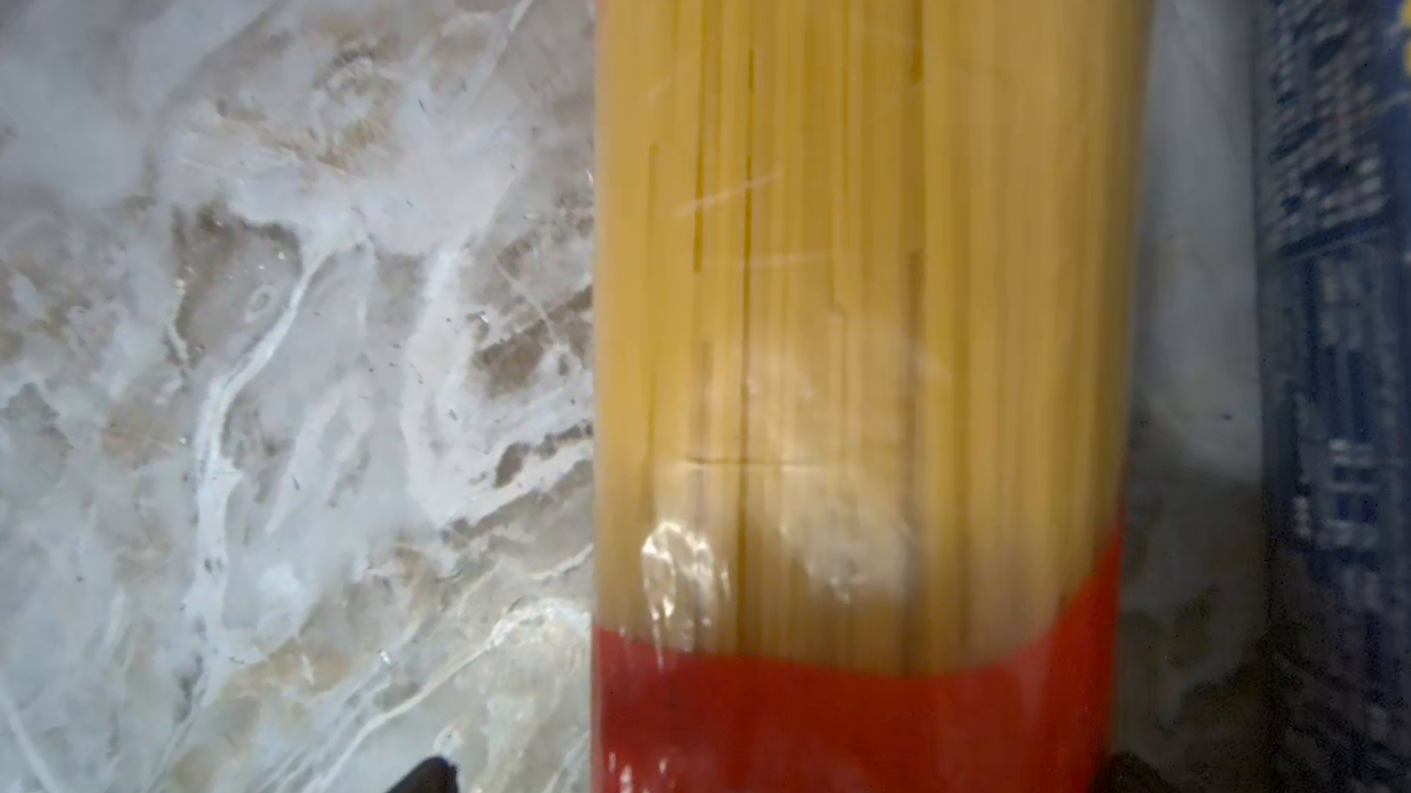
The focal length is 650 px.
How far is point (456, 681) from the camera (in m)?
0.131
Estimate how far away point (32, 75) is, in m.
0.148
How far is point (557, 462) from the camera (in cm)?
12.6
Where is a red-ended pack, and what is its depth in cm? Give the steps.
Pixel: (860, 249)
Edges: (598, 423), (1124, 427)
Apparent size = sqrt((1124 - 598)^2 + (427 - 423)^2) = 526 px
Actual size ≈ 7.4 cm
Distance from the camera = focal length * actual size / apparent size = 650 * 7.4 / 526 = 9.1 cm
